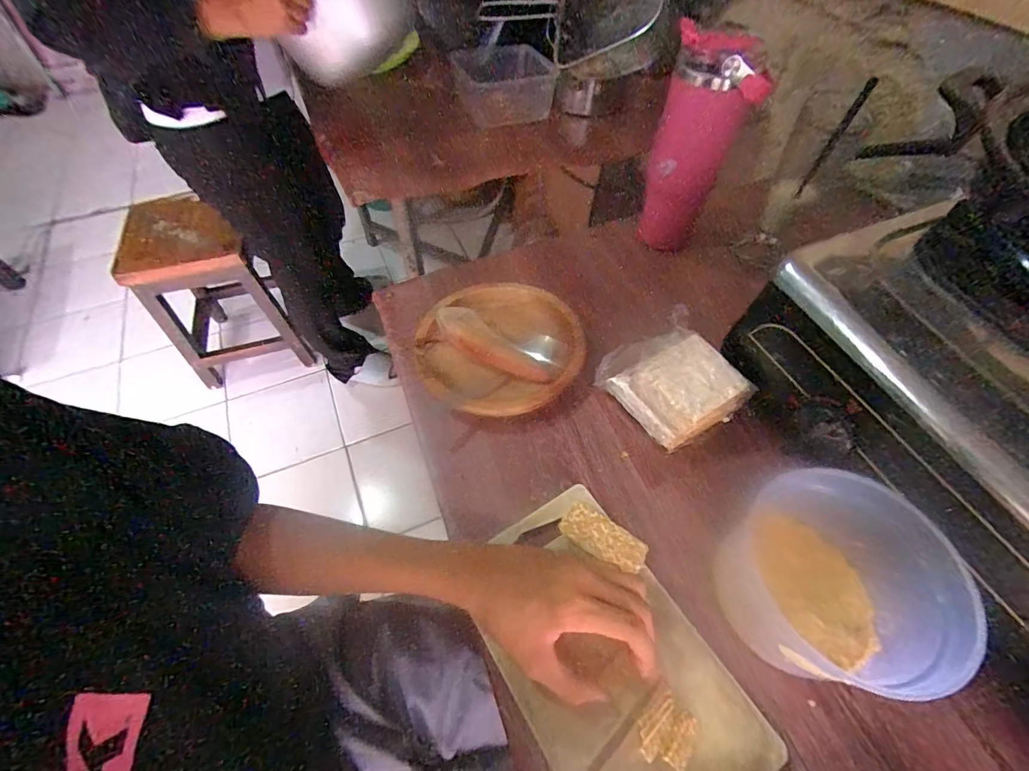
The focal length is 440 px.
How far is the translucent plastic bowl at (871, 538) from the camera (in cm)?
33.6
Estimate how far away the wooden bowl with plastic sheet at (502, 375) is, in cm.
50.7
